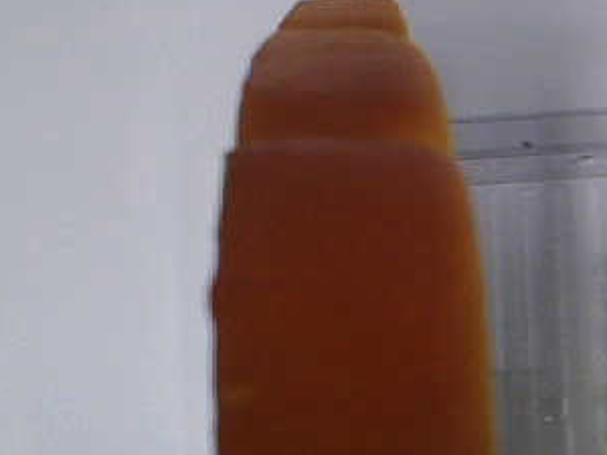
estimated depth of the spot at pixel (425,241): 7 centimeters
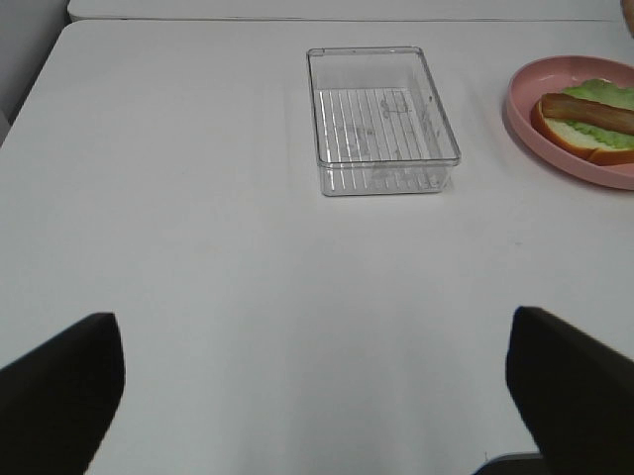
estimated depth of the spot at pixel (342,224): 46 centimeters
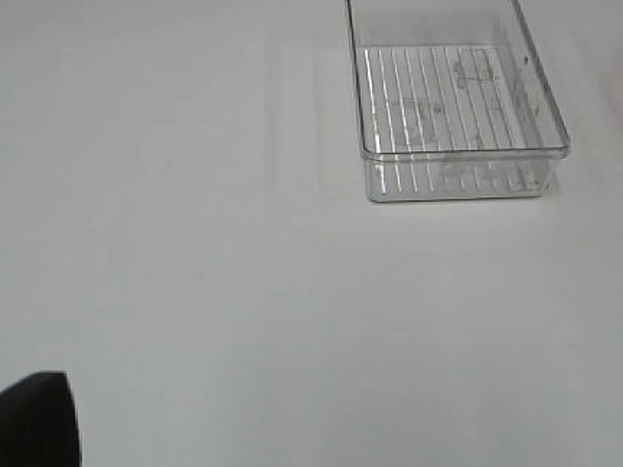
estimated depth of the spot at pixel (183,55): 58 centimeters
